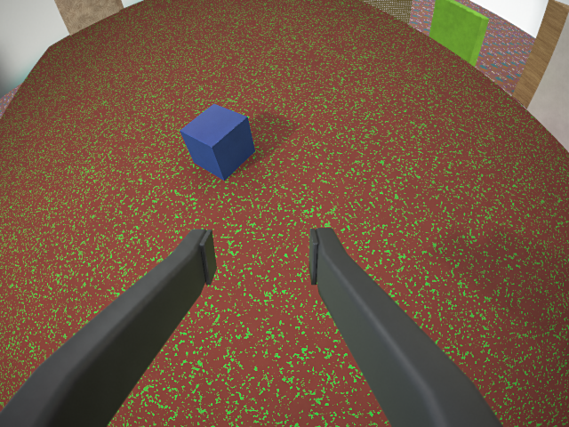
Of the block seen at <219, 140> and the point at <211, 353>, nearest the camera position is the point at <211, 353>.
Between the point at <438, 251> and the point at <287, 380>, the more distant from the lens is the point at <438, 251>.
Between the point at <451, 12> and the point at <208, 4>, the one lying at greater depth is the point at <451, 12>.
